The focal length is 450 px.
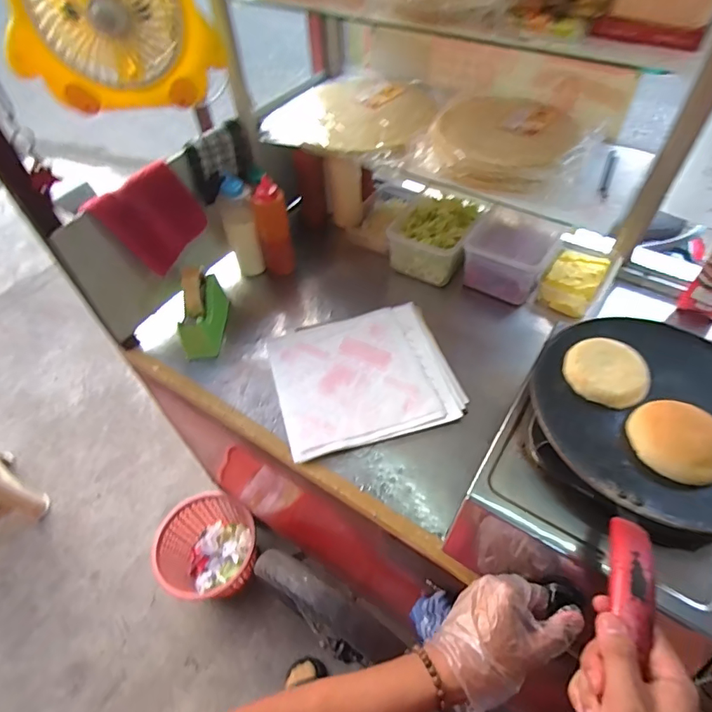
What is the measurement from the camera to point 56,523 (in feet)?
5.334

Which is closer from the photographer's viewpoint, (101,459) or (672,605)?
(672,605)

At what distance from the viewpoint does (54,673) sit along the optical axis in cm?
134.1

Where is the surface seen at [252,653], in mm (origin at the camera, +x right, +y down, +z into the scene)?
(-314, 907, 1376)

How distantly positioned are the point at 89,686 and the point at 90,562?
384 mm

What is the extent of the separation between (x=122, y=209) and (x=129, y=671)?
1.381 metres

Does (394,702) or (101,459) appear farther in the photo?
(101,459)

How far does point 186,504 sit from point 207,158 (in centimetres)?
106.5

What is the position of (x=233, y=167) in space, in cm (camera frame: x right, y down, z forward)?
(-22.6, -34.8, 83.3)

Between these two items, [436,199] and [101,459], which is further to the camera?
[101,459]

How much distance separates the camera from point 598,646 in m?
0.365

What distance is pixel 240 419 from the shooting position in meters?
0.747

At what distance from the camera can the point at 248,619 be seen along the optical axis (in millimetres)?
1413

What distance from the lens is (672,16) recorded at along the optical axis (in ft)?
1.597

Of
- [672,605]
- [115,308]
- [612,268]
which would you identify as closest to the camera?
[672,605]

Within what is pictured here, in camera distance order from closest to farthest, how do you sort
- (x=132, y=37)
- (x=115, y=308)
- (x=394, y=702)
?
(x=394, y=702) → (x=132, y=37) → (x=115, y=308)

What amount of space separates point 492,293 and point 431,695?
65.1 centimetres

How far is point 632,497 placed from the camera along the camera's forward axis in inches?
19.11

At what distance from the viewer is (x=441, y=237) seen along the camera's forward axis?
0.902 meters

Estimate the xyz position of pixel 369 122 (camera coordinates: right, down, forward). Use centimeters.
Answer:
(2.3, -41.4, 80.3)

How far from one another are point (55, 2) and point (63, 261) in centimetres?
33.4

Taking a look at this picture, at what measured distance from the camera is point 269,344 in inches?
33.29

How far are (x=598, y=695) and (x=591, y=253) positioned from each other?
30.83 inches
